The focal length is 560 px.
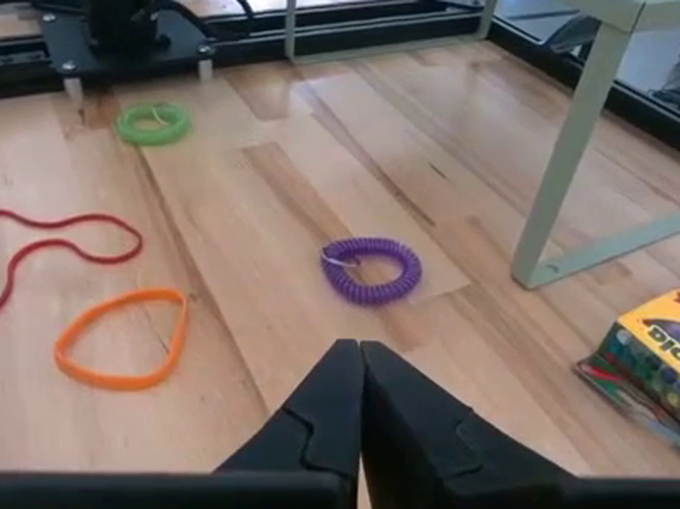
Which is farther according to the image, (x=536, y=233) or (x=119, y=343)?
(x=536, y=233)

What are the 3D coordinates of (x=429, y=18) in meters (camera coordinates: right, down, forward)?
(0.092, -0.244, 0.586)

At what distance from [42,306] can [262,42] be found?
0.323 metres

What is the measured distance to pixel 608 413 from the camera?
25.8 cm

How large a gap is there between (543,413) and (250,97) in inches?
12.90

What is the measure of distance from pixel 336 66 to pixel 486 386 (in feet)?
1.157

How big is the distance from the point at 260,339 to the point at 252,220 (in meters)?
0.093

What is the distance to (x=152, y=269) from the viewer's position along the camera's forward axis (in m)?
0.298

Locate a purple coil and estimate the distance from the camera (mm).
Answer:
[372,272], 312 mm

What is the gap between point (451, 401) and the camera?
0.256 ft

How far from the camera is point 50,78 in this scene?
42.9 centimetres

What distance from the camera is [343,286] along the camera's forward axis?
298 millimetres

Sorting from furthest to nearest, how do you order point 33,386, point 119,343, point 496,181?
point 496,181
point 119,343
point 33,386

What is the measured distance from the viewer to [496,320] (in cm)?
29.5

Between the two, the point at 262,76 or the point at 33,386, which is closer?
the point at 33,386

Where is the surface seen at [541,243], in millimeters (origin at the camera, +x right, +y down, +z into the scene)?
(104, -6, 294)

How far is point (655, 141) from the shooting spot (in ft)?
1.519

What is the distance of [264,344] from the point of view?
26.7 cm
